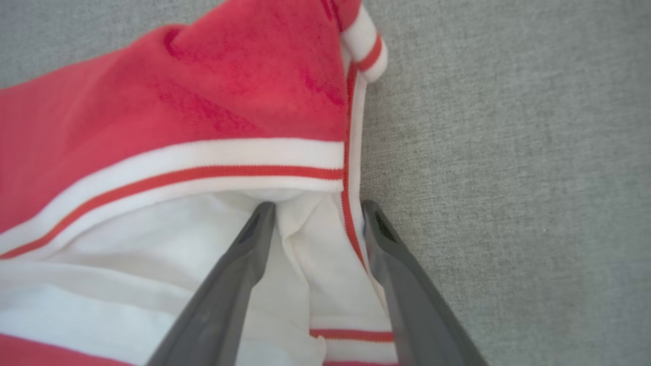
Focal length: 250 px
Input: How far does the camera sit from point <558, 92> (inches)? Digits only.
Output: 3.3
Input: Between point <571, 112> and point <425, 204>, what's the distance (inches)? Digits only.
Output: 2.4
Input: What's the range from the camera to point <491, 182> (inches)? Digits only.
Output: 3.5
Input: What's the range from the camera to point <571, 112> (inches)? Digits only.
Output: 3.3
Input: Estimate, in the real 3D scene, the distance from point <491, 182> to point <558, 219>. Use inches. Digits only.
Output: 1.1
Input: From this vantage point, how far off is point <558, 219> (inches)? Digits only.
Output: 3.4
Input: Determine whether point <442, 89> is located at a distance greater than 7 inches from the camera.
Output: No.
